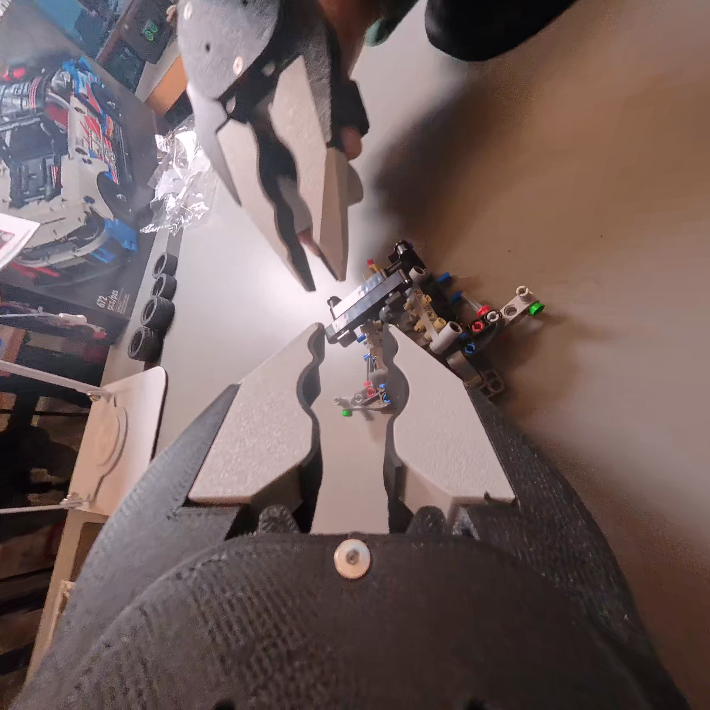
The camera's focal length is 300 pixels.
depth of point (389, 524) 6.5 in, roughly.
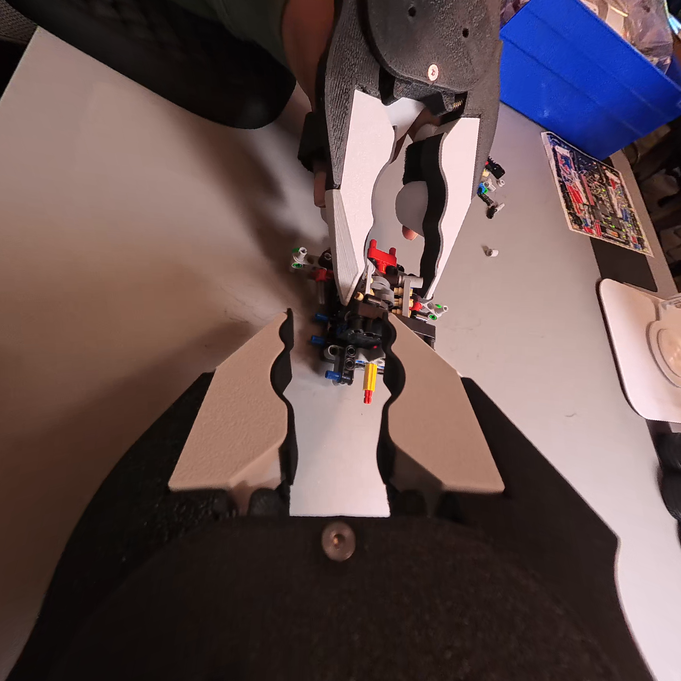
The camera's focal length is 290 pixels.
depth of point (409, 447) 2.7 in, roughly.
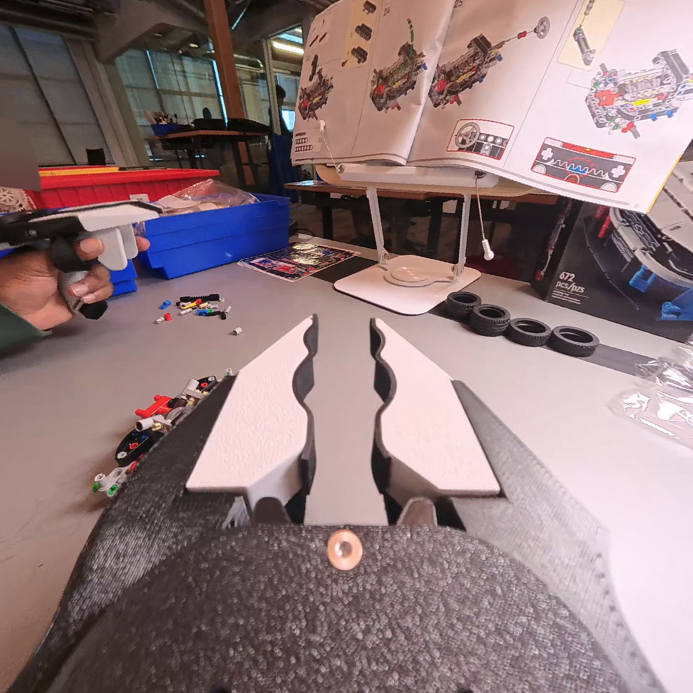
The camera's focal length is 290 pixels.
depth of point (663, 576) 5.9 in, roughly.
